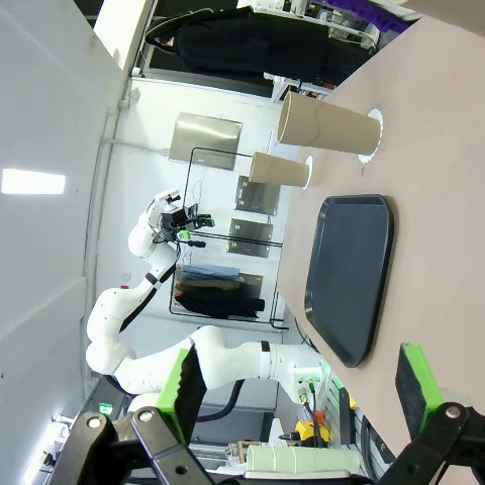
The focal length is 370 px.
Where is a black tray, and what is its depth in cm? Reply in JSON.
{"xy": [354, 236], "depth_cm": 60.8}
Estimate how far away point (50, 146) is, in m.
2.526
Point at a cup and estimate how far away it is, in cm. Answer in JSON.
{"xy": [315, 123], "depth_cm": 53.9}
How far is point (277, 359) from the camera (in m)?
1.025
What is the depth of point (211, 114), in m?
4.199
